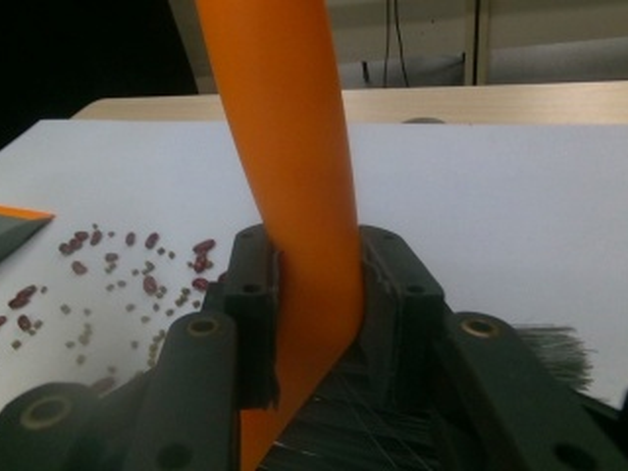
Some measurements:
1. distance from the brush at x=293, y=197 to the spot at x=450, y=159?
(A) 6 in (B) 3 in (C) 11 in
(C) 11 in
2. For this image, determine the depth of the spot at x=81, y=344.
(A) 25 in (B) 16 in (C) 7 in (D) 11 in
(D) 11 in
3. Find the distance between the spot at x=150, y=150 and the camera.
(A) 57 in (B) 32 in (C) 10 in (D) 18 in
(D) 18 in
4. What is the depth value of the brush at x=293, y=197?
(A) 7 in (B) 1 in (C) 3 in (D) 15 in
(C) 3 in
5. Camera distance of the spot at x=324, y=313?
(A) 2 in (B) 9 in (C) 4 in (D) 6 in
(C) 4 in
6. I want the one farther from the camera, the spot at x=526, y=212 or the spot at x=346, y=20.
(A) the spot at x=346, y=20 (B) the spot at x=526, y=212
(A) the spot at x=346, y=20
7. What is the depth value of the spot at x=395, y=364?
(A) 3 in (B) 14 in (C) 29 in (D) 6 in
(A) 3 in
